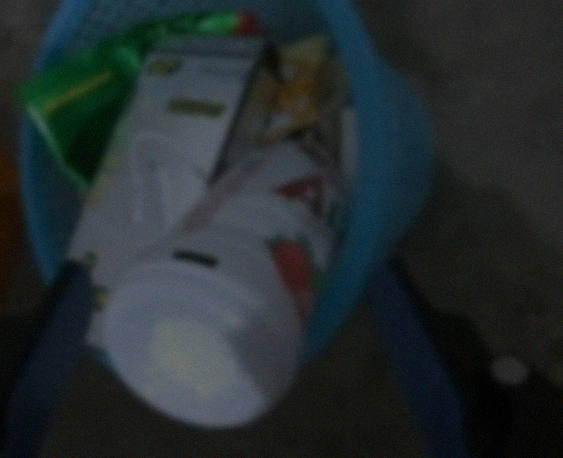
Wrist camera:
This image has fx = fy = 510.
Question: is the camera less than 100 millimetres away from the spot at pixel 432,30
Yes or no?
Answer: no

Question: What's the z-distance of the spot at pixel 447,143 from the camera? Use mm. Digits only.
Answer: 263

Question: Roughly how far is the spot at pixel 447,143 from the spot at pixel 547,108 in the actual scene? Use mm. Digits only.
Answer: 58

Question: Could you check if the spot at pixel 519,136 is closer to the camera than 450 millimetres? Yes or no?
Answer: yes

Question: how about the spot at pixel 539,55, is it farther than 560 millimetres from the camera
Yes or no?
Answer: no

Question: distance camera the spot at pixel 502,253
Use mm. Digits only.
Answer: 255

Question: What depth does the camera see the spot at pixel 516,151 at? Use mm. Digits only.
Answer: 244

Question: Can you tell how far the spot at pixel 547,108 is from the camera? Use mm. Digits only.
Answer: 233

